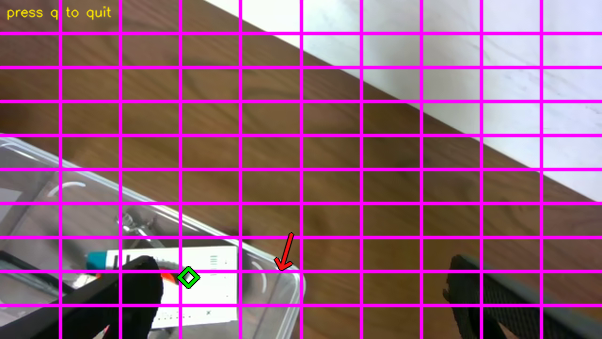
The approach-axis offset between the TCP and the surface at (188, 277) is 169 mm.
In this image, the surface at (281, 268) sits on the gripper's left.
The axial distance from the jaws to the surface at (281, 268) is 218 mm.
